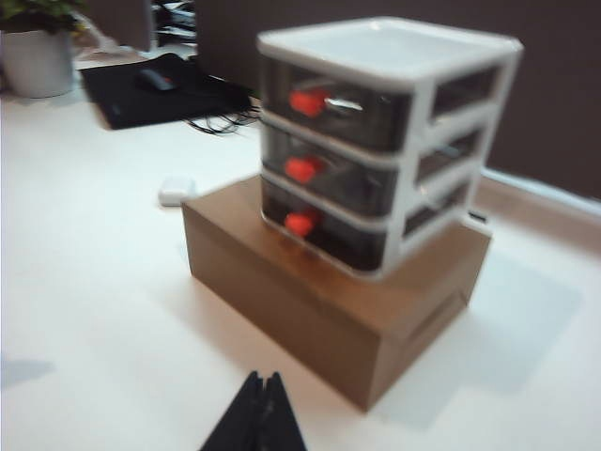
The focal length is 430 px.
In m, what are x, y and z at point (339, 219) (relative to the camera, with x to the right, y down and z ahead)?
(0.024, -0.003, 0.311)

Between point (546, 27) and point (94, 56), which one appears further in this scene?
point (94, 56)

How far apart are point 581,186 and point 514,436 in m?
0.413

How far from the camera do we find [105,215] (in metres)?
0.545

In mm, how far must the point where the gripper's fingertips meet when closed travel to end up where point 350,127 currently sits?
205

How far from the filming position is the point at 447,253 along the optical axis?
0.354 m

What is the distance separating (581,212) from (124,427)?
60.7cm

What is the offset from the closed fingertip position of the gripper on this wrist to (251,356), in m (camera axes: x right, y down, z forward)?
(-0.038, 0.077, 0.273)

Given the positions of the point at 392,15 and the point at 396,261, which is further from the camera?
the point at 392,15

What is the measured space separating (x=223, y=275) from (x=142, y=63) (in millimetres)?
849

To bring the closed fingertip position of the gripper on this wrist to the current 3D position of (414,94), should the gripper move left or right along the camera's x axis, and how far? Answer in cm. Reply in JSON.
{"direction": "right", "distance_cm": 7.2}

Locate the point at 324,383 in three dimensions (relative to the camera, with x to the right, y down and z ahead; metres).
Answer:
(0.015, 0.130, 0.349)

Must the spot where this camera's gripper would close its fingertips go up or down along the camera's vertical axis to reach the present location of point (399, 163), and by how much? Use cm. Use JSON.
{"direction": "up", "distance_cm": 7.5}

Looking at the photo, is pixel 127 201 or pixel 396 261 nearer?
pixel 396 261

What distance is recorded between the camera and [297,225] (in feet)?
1.089

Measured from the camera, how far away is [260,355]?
371 millimetres

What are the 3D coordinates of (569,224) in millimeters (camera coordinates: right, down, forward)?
(349, 0, 568)

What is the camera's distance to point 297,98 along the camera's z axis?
11.21 inches

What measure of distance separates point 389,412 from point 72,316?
296mm

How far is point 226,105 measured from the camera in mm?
871

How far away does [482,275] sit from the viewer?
0.472m

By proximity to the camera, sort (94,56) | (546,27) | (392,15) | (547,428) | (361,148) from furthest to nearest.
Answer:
(94,56), (392,15), (546,27), (547,428), (361,148)

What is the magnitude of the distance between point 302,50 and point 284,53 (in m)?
0.014

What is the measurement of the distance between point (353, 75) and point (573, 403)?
0.310m

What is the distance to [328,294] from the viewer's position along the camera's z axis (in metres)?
0.308

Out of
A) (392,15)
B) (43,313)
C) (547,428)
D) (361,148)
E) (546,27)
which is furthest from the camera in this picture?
(392,15)

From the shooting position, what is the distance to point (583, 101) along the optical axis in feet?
1.786
